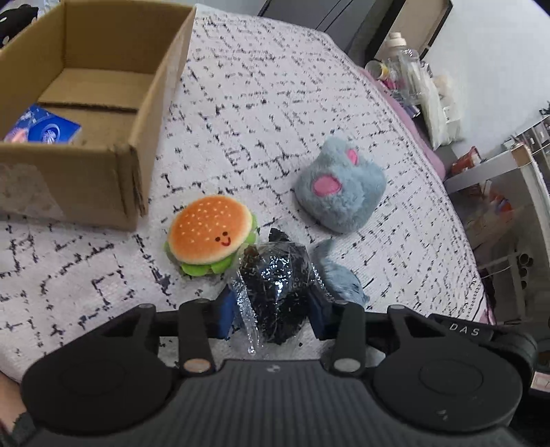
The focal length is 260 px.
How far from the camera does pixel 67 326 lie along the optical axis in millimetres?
117

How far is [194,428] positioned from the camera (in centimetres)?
3.8

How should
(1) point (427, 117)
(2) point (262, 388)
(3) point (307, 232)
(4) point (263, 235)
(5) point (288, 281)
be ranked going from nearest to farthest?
(2) point (262, 388) → (5) point (288, 281) → (4) point (263, 235) → (3) point (307, 232) → (1) point (427, 117)

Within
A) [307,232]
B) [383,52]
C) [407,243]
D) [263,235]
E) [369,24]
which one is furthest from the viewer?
[383,52]

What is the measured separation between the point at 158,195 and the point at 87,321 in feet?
0.361

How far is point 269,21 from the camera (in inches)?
15.37

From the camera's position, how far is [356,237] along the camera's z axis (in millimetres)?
257

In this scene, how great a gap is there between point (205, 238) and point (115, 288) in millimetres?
72

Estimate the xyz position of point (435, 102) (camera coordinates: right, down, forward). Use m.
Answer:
(0.528, -0.412, 0.628)

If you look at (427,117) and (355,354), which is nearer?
(355,354)

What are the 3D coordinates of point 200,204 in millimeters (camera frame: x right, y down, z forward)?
(-48, -17, 165)

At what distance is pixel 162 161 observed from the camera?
201 millimetres

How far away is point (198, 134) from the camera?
229 millimetres

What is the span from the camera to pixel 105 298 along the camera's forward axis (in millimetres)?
138

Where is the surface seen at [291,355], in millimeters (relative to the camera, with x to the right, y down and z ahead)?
(14, 94, 174)

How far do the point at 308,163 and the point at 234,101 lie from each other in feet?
0.369

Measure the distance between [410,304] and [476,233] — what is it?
652mm

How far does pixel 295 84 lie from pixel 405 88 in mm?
499

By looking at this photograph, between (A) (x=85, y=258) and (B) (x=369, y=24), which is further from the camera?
(B) (x=369, y=24)

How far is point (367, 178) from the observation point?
0.680 ft

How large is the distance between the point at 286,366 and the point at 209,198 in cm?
13.1

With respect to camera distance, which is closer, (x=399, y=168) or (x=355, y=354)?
(x=355, y=354)

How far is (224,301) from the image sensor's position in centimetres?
10.8
